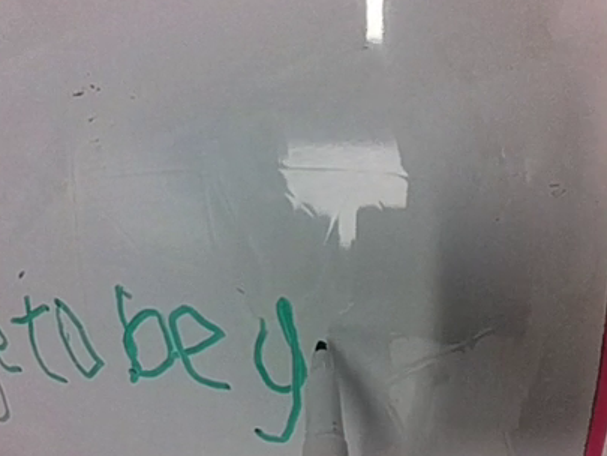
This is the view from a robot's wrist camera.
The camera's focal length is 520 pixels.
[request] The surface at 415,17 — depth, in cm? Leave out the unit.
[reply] 11.6
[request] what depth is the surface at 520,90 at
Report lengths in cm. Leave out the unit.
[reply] 11.4
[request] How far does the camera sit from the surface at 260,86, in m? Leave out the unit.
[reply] 0.130
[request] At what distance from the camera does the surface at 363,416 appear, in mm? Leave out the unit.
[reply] 146
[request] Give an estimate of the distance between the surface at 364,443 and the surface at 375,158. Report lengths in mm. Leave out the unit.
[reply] 85
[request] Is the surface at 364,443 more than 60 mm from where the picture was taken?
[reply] Yes
